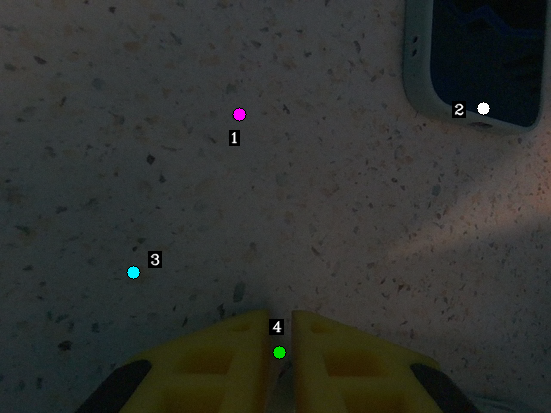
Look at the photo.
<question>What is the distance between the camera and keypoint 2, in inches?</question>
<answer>4.9 in from the camera.</answer>
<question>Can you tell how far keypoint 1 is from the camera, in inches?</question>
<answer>The camera is 3.6 in from keypoint 1.</answer>
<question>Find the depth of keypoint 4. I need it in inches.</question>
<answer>I'd say 3.8 in.</answer>
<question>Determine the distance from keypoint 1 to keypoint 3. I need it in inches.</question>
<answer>My estimate is 1.9 in.</answer>
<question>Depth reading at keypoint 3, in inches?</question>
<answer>That's 3.1 in.</answer>
